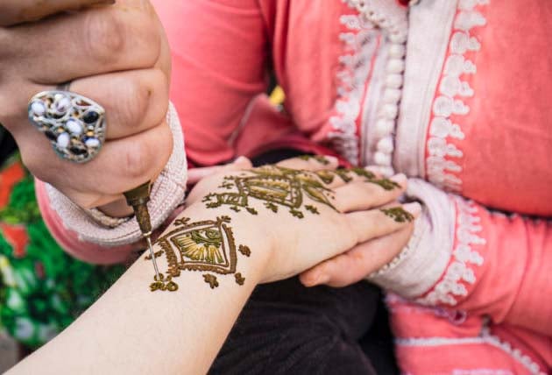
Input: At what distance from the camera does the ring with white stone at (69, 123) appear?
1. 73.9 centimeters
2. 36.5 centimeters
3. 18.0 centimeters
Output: 2. 36.5 centimeters
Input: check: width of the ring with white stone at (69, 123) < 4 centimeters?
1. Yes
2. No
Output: 1. Yes
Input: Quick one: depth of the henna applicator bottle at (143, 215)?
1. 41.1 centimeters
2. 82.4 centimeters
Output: 1. 41.1 centimeters
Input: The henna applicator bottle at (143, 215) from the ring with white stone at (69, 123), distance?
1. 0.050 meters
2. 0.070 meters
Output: 2. 0.070 meters
